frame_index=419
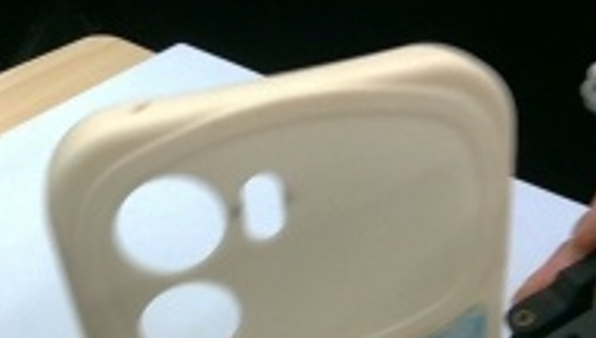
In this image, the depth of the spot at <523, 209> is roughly 44.7 centimeters.
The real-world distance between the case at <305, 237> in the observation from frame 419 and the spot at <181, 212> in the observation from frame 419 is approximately 28.6 centimeters.
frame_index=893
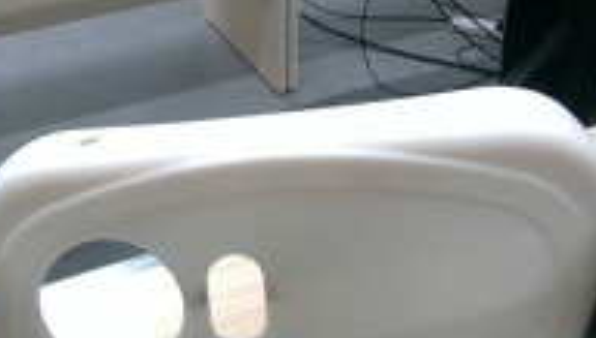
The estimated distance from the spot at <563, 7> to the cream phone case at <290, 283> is 150.7 centimeters.
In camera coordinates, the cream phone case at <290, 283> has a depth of 8.4 centimeters.
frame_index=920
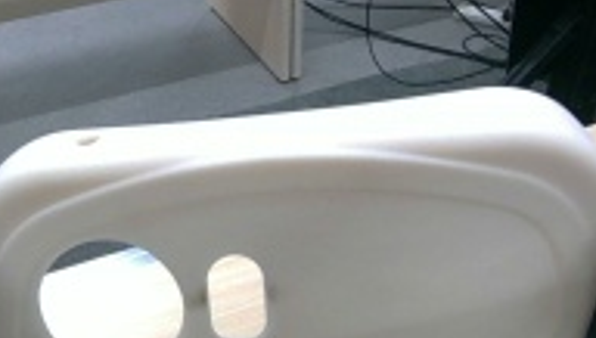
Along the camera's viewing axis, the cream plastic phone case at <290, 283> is 8.4 centimeters out.
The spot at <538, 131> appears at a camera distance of 8.1 centimeters.
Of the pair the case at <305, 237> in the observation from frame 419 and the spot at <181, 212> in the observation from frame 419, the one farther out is the spot at <181, 212> in the observation from frame 419.
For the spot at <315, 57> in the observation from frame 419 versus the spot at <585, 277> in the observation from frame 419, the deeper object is the spot at <315, 57> in the observation from frame 419.
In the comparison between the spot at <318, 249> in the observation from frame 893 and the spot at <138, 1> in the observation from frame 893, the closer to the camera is the spot at <318, 249> in the observation from frame 893.
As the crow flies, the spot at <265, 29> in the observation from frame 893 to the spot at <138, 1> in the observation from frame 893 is 38.5 centimeters.
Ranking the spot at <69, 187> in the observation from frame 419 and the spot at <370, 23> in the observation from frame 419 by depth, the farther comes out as the spot at <370, 23> in the observation from frame 419.
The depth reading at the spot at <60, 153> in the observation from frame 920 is 7.7 centimeters.
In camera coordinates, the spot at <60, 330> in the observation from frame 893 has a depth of 36.9 centimeters.
